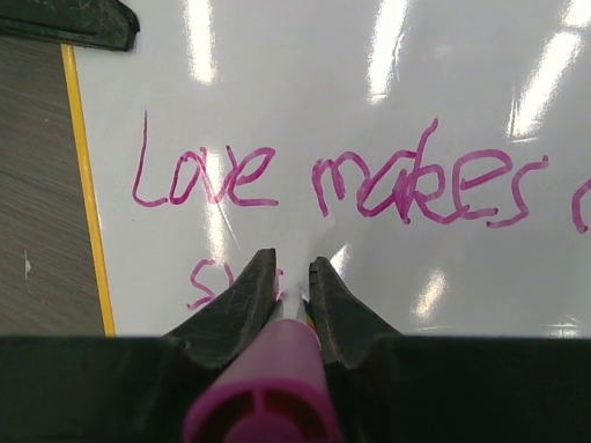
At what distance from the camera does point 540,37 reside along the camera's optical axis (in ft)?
0.485

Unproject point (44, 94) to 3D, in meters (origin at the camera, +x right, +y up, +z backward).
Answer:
(-0.221, 0.112, -0.395)

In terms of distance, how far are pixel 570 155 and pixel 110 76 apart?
18.9 centimetres

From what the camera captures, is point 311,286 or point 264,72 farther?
point 264,72

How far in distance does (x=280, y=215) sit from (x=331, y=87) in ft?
0.189

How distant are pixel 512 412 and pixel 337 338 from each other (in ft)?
0.167

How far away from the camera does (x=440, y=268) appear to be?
0.181 metres

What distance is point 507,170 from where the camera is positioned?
0.163 m

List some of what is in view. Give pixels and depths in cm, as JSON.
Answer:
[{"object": "magenta marker", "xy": [273, 397], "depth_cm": 5.5}, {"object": "board", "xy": [449, 38], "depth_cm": 15.6}]

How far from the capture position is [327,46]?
0.169 metres

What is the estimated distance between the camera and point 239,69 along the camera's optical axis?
182 mm

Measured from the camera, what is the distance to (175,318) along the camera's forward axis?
229mm

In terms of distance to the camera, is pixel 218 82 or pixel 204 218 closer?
pixel 218 82

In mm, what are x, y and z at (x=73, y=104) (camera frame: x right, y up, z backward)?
(-104, 55, -210)

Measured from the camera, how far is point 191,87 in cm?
19.1

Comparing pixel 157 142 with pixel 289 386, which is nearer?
pixel 289 386

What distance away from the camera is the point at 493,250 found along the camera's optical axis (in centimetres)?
17.3

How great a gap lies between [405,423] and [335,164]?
15.2cm
